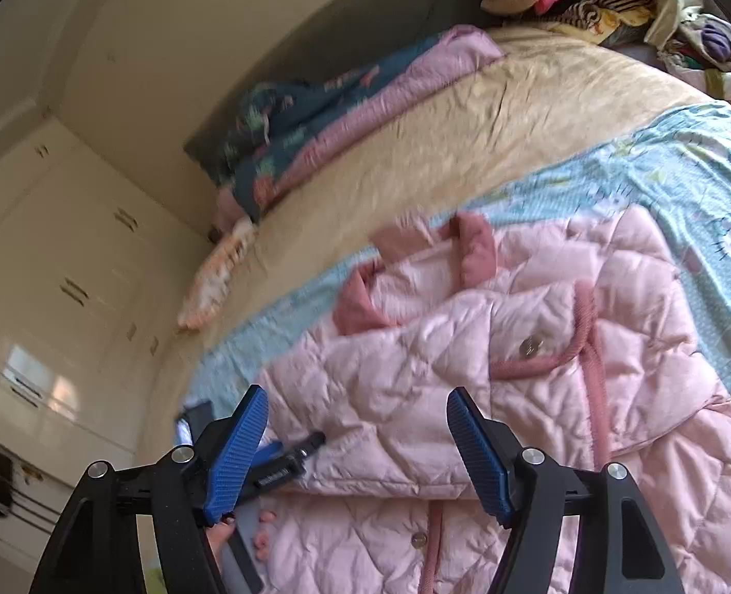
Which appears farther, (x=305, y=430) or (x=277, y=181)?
(x=277, y=181)

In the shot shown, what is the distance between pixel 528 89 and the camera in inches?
21.50

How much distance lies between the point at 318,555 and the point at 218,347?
0.66 m

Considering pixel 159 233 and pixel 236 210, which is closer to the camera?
pixel 236 210

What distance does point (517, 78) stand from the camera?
603 mm

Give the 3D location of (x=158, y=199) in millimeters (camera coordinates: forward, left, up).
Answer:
(2303, 1844, 902)

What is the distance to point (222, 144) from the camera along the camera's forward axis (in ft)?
4.38

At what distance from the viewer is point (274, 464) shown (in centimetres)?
24.7

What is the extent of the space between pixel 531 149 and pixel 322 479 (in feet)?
1.82

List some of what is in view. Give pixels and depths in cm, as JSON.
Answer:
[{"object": "wide bed", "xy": [539, 112], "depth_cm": 47.7}, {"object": "darker pink ribbed collar", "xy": [477, 251], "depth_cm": 33.2}]

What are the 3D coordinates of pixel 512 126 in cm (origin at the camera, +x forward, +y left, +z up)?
(50.5, -28.9, 33.5)

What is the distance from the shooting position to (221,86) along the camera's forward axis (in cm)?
162.0

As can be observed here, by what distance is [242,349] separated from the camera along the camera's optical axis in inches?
26.21

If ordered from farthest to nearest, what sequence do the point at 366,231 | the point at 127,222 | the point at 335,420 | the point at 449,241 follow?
the point at 127,222 → the point at 366,231 → the point at 449,241 → the point at 335,420

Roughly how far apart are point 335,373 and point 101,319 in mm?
2218

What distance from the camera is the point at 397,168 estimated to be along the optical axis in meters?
0.70

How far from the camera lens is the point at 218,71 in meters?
1.53

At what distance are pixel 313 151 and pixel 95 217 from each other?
2055 mm
